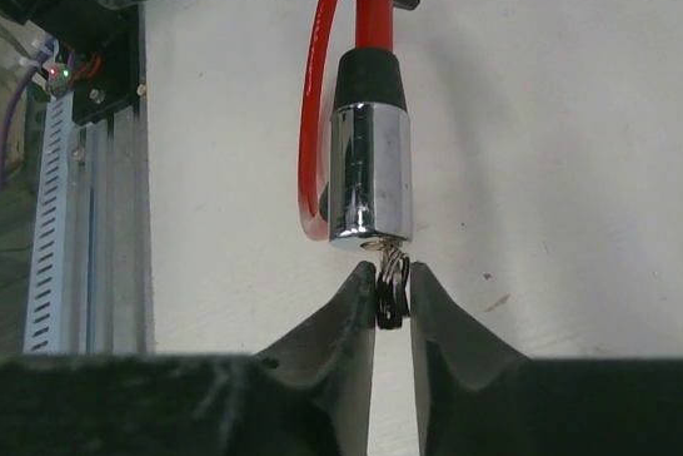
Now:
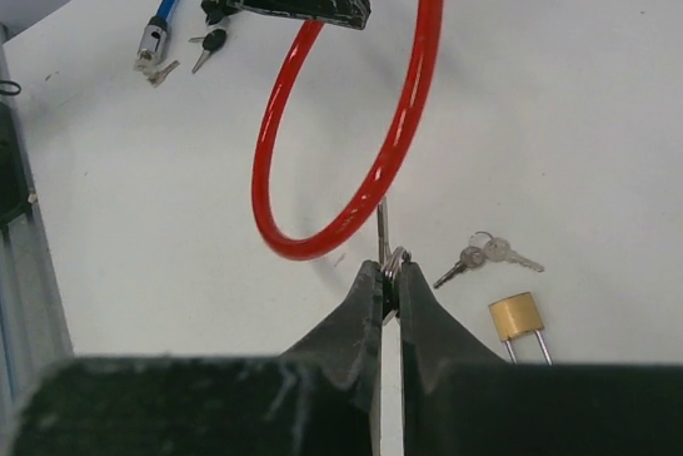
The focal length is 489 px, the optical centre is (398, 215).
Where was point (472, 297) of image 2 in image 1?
out of view
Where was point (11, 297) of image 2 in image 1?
[104, 207]
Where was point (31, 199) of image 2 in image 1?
[140, 91]
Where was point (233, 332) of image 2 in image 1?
hidden
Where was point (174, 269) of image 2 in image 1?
[279, 237]
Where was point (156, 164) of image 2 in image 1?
[282, 84]
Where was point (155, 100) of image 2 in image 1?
out of view
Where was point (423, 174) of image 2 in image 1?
[658, 210]
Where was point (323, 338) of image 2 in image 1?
on the gripper
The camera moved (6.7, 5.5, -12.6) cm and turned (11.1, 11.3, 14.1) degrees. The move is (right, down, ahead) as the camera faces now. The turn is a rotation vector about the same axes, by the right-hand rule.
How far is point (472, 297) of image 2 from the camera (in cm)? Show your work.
Match in image 1: out of view, so can't triangulate
Estimated depth ≈ 34.8 cm
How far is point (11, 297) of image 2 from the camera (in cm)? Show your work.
Match in image 1: (104, 207)
Lens distortion: small
Without the rotation = (104, 207) rotated by (-11.1, -11.3, -14.1) degrees = (-38, 409)
Shift in y = 409 - 297 = 112 px
Pixels from centre = 409 - 215 = 194 px
Depth = (focal length × move down - pixels from centre × move ahead) / shift = (489 × 5.5 - 194 × (-12.6)) / 112 = (2689.5 - (-2444.4)) / 112 = 5133.9 / 112 = 45.8 cm
